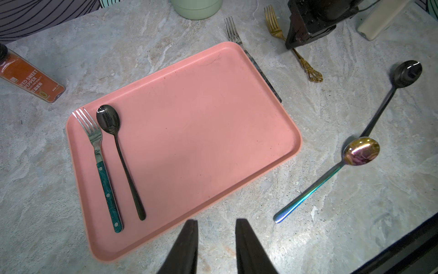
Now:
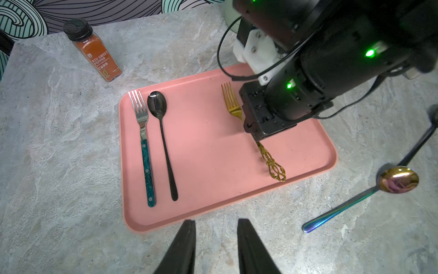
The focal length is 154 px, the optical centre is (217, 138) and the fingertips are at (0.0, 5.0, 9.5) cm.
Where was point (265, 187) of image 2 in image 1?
[235, 186]
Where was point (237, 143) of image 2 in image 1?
[202, 144]
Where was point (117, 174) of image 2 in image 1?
[78, 204]
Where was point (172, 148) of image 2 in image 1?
[132, 164]
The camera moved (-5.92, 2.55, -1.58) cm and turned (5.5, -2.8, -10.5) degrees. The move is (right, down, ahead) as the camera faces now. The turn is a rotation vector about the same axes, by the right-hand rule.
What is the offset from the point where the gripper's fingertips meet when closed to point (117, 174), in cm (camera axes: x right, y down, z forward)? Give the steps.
Same point in image 1: (78, 204)
Lens distortion: small
Corrected for the turn = (78, 204) rotated by (-5.5, 2.8, 10.5) degrees = (75, 193)
Shift in x = 75 − 117 = -42 px
Pixels from centre = 75 − 217 = -142 px
Depth = (focal length × move right − pixels from centre × move ahead) / shift = (154 × (-5.92) − (-142) × (-1.58)) / (-42) = (-911.68 − 224.36) / (-42) = -1136.04 / (-42) = 27.0 cm
Right of the camera ≈ -17.6 cm
Down from the camera ≈ 6.0 cm
Offset = (right, down, depth) − fingertips = (-17.6, 6.0, 27.0) − (0.0, 5.0, 9.5) = (-17.6, 1.0, 17.5) cm
Would the fingertips close on that exact spot? no
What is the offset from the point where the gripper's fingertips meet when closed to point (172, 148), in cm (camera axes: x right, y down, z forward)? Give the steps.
Same point in image 1: (132, 164)
Lens distortion: small
Corrected for the turn = (132, 164) rotated by (-5.5, 2.8, 10.5) degrees = (136, 163)
Shift in x = 136 − 172 = -36 px
Pixels from centre = 136 − 217 = -81 px
Depth = (focal length × move right − pixels from centre × move ahead) / shift = (154 × (-5.92) − (-81) × (-1.58)) / (-36) = (-911.68 − 127.98) / (-36) = -1039.66 / (-36) = 28.9 cm
Right of the camera = (x − centre x) × depth / focal length = (172 − 217) × 28.9 / 154 = -8.4 cm
Down from the camera = (y − centre y) × depth / focal length = (148 − 138) × 28.9 / 154 = 1.9 cm
Offset = (right, down, depth) − fingertips = (-8.4, 1.9, 28.9) − (0.0, 5.0, 9.5) = (-8.4, -3.1, 19.4) cm
Would the fingertips close on that exact spot? no
